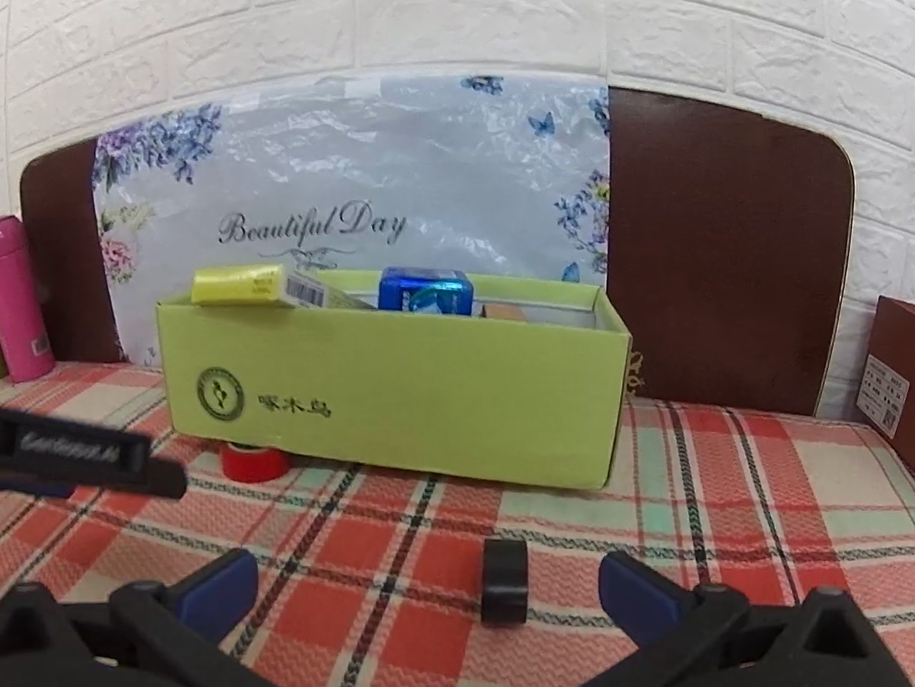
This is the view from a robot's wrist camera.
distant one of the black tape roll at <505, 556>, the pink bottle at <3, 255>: the pink bottle
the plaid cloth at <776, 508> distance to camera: 269 millimeters
